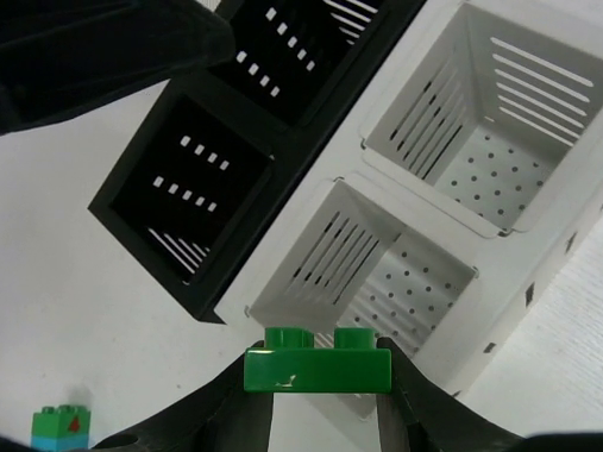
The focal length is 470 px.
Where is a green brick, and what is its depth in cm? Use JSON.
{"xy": [318, 368], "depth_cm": 10.9}
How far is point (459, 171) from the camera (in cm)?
29.5
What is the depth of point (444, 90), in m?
0.236
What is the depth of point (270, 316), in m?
0.231
